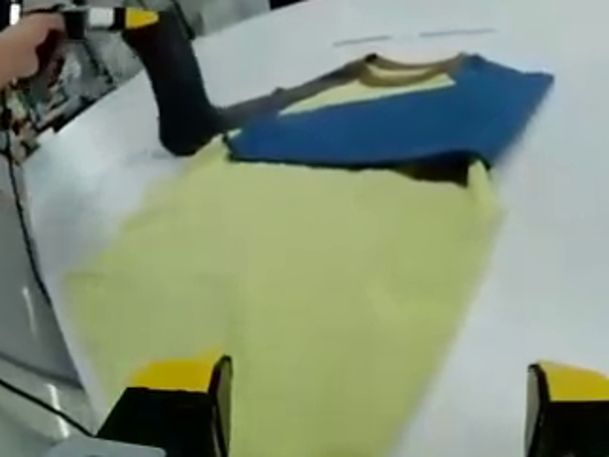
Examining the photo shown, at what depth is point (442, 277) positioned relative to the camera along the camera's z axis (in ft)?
0.603

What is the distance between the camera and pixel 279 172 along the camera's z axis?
336 millimetres

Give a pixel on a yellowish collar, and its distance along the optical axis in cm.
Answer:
[403,68], 39.9 cm

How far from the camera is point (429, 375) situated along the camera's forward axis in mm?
149

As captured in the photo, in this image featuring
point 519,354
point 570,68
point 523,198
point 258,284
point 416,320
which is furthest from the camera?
point 570,68

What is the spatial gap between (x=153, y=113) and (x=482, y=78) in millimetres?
674

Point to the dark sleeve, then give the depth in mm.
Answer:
(181, 100), 460 mm

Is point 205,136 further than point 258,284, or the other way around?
point 205,136

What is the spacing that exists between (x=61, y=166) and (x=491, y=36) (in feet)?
3.084

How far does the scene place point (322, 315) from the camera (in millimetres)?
199

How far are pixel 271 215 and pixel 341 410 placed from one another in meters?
0.164

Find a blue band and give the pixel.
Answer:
(382,125)

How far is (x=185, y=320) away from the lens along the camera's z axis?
239mm

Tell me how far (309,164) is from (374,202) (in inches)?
3.62

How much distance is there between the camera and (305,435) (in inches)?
5.94

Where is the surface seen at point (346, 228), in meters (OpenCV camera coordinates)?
(0.026, 0.000, 0.242)

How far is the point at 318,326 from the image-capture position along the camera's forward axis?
194mm

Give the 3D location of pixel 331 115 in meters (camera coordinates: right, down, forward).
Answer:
(0.025, -0.107, 0.369)

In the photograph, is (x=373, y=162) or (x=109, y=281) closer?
(x=373, y=162)

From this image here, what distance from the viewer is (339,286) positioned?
0.684ft
